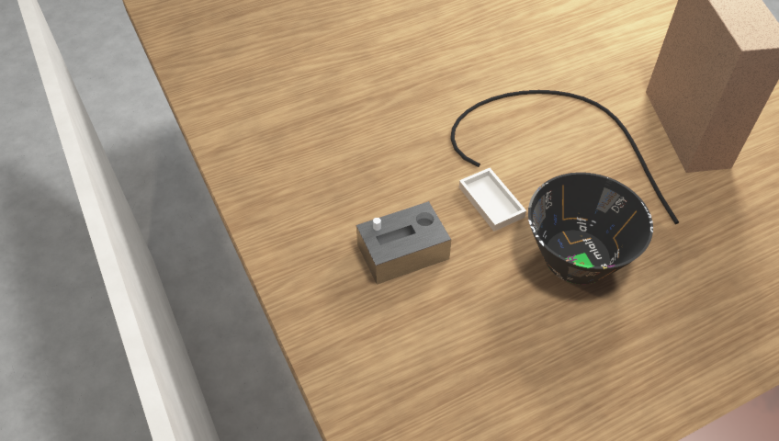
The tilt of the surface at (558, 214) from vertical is 22 degrees.
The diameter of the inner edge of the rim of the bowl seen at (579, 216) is 154 mm.
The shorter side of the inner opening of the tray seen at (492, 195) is 45 mm.
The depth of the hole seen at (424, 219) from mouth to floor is 13 mm.
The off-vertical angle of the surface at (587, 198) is 22 degrees.
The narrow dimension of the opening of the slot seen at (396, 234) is 16 mm.
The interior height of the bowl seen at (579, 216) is 83 mm.
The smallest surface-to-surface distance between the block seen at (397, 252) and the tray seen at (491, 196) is 74 mm.
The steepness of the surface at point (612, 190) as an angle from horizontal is 70 degrees.
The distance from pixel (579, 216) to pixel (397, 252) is 270 mm.
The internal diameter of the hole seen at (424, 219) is 25 mm.
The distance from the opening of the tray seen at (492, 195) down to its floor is 11 mm.
